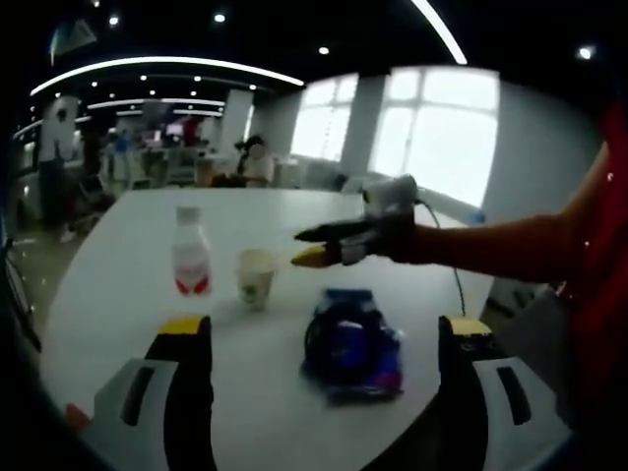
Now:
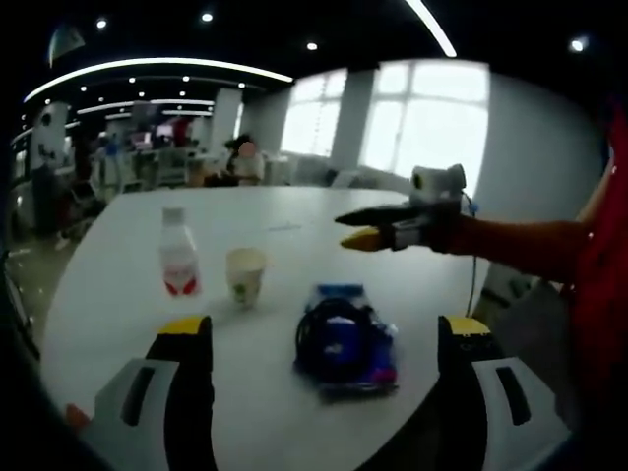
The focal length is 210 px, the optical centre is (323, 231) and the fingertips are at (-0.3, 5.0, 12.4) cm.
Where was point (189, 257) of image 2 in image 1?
[201, 256]
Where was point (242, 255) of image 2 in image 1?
[253, 256]
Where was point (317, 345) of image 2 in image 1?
[325, 348]
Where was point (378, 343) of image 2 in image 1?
[386, 348]
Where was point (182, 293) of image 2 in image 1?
[193, 292]
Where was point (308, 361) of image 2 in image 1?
[316, 363]
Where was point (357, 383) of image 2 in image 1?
[363, 387]
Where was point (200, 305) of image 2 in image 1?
[209, 304]
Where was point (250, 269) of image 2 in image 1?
[261, 271]
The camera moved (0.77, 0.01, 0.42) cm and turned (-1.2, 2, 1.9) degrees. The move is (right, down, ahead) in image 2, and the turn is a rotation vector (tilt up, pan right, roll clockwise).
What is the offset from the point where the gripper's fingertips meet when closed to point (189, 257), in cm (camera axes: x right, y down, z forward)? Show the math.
Same point in image 1: (201, 256)
Lens distortion: too large to triangulate
Depth ≈ 21.2 cm
Right of the camera ≈ -16.0 cm
Down from the camera ≈ 3.1 cm
Offset = (right, down, depth) - fingertips = (-16.0, 3.1, 21.2) - (-0.3, 5.0, 12.4) = (-15.7, -1.9, 8.8) cm
Between the fingers? no
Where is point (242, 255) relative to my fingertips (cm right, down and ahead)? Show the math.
Same point in image 1: (253, 256)
Lens distortion: small
With the camera's turn undone = (253, 256) rotated by (1.2, -2, -1.9) degrees = (246, 254)
Shift in x = 246 - 242 = 4 px, too small to triangulate
Depth ≈ 31.9 cm
Right of the camera ≈ -13.0 cm
Down from the camera ≈ 3.9 cm
Offset = (right, down, depth) - fingertips = (-13.0, 3.9, 31.9) - (-0.3, 5.0, 12.4) = (-12.7, -1.1, 19.5) cm
Between the fingers? no
